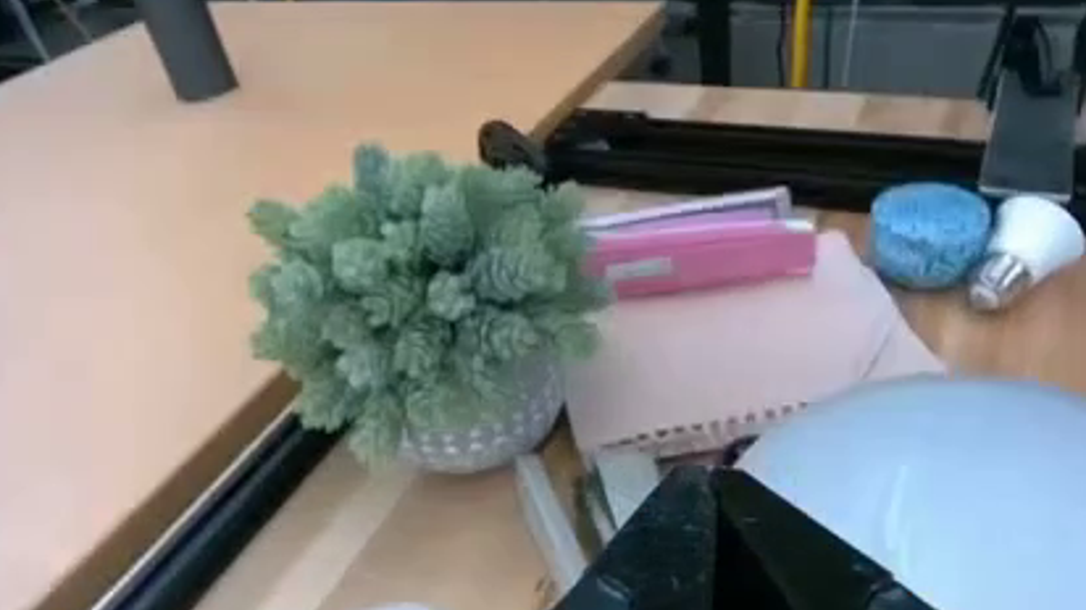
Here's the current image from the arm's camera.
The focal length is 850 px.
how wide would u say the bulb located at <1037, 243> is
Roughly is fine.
About 4 cm

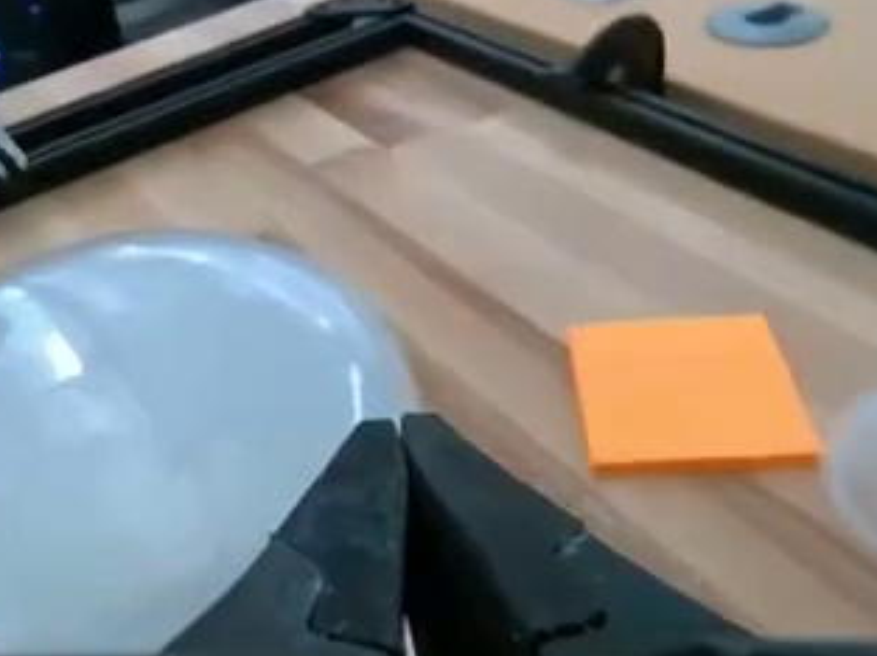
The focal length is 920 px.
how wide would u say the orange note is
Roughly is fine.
About 8 cm

